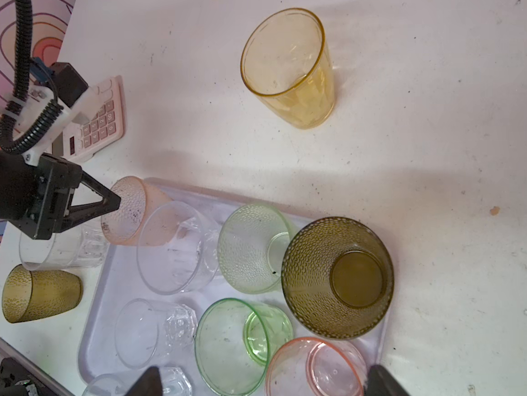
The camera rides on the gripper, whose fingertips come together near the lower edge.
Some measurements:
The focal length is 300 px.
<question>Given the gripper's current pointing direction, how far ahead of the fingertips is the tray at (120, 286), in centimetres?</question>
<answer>28.1</answer>
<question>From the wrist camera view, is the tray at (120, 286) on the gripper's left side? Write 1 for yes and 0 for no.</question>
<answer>1</answer>
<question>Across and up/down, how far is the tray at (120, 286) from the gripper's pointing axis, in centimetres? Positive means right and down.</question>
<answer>-19.3, 19.9</answer>
